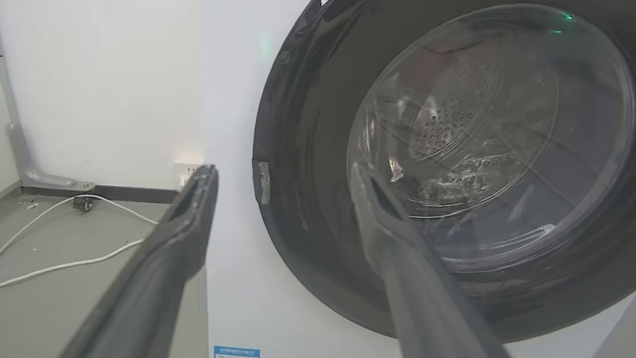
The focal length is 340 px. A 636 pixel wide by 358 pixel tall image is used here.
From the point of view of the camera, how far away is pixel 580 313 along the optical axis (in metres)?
0.44

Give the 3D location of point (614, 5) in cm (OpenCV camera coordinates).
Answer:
(26.2, -15.2, 29.5)

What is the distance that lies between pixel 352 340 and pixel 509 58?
1.408 ft

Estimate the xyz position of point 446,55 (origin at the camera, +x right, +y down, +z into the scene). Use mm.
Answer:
(133, -129, 354)

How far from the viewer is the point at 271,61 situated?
1.046 feet

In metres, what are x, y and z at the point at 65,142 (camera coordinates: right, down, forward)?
(-0.776, -0.111, 0.982)

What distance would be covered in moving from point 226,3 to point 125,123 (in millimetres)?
832

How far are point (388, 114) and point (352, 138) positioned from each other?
0.06m

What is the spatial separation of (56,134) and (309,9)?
3.432 ft

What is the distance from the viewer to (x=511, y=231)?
45.3cm

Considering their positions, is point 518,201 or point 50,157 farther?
point 50,157

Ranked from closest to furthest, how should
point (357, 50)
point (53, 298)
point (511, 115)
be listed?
point (357, 50) < point (511, 115) < point (53, 298)

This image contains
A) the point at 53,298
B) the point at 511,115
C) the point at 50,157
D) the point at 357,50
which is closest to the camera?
the point at 357,50

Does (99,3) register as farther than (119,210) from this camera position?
No

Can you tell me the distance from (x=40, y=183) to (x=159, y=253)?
4.148 feet

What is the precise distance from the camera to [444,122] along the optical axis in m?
0.41

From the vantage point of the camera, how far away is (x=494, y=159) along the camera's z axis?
0.44 meters

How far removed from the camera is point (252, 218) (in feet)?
1.33

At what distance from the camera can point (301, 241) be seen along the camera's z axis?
1.268ft

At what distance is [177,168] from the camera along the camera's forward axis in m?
1.07

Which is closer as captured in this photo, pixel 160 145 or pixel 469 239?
pixel 469 239

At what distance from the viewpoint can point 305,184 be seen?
36.1cm

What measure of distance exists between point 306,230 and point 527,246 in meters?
0.28
